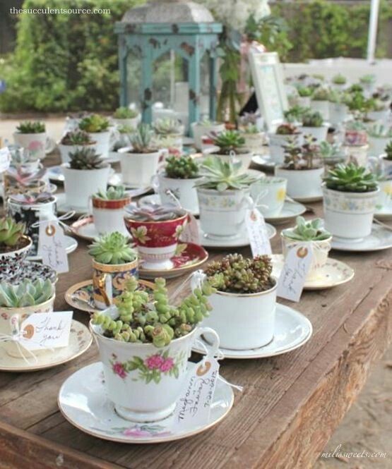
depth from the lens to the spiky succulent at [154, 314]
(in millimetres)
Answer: That's 902 millimetres.
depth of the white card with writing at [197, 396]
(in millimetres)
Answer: That's 908 millimetres.
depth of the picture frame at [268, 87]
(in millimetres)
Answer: That's 2334 millimetres.
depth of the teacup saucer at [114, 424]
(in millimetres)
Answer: That's 899 millimetres.
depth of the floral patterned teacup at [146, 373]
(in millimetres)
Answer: That's 887 millimetres.
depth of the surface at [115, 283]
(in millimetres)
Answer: That's 1122 millimetres.
